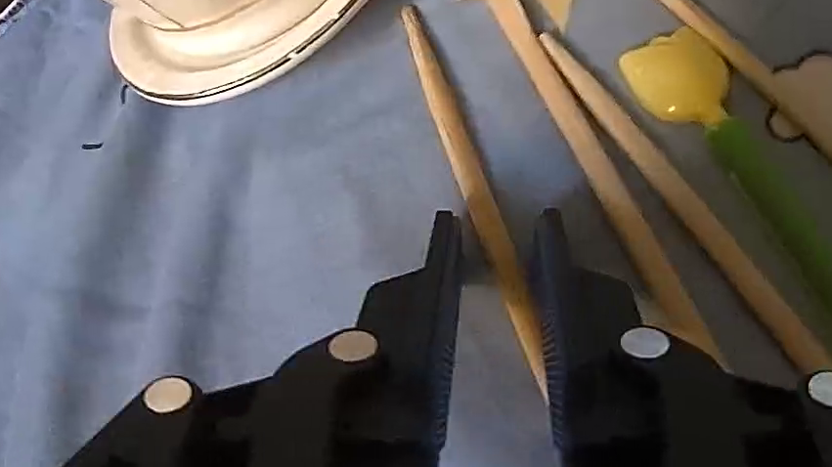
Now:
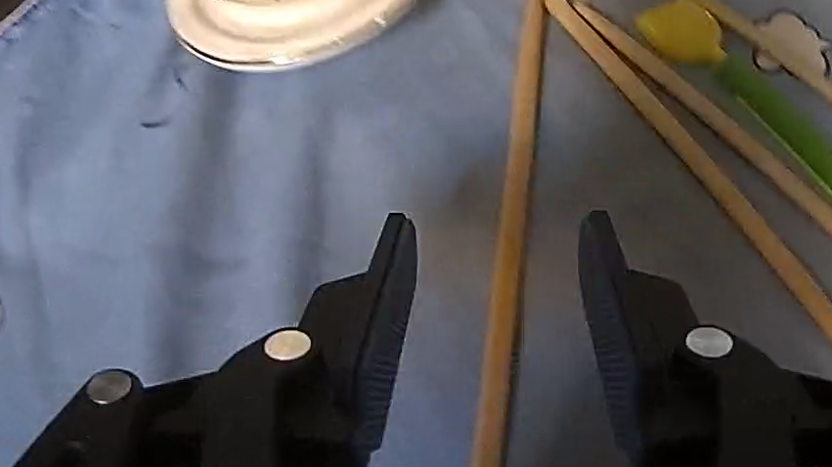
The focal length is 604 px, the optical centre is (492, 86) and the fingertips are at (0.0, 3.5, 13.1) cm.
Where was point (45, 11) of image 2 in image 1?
[26, 10]
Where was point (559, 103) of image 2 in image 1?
[502, 165]
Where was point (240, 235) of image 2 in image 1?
[147, 282]
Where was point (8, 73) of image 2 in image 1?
out of view
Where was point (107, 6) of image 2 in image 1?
[75, 9]
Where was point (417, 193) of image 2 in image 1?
[318, 261]
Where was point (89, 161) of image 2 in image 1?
[34, 179]
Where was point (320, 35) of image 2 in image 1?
[237, 67]
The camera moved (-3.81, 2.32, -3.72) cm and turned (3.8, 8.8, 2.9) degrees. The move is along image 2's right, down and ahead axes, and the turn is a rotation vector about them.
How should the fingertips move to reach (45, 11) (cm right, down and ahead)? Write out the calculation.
Same point in image 1: (26, 10)
Lens distortion: too large to triangulate
Estimated depth ≈ 20.6 cm
Right of the camera ≈ -19.3 cm
Down from the camera ≈ -3.3 cm
From the fingertips = (right, down, depth) - fingertips = (-19.3, -3.3, 20.6) - (0.0, 3.5, 13.1) = (-19.3, -6.8, 7.5) cm
Would closing now pinch that exact spot? no
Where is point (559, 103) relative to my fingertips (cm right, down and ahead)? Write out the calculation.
Same point in image 1: (502, 165)
Lens distortion: small
With the camera's turn undone = (502, 165) rotated by (-3.8, -8.8, -2.9) degrees = (413, 209)
Shift in x = 413 - 559 = -146 px
Pixels from centre = 413 - 492 = -79 px
Depth = (focal length · move right - pixels from centre · move ahead) / shift = (604 · (-3.81) - (-79) · (-3.72)) / (-146) = (-2301.24 - 293.88) / (-146) = -2595.12 / (-146) = 17.8 cm
Right of the camera = (x - centre x) · depth / focal length = (559 - 492) · 17.8 / 604 = 2.0 cm
Down from the camera = (y - centre y) · depth / focal length = (103 - 86) · 17.8 / 604 = 0.5 cm
From the fingertips = (right, down, depth) - fingertips = (2.0, 0.5, 17.8) - (0.0, 3.5, 13.1) = (2.0, -3.0, 4.7) cm
Would closing now pinch that exact spot? no
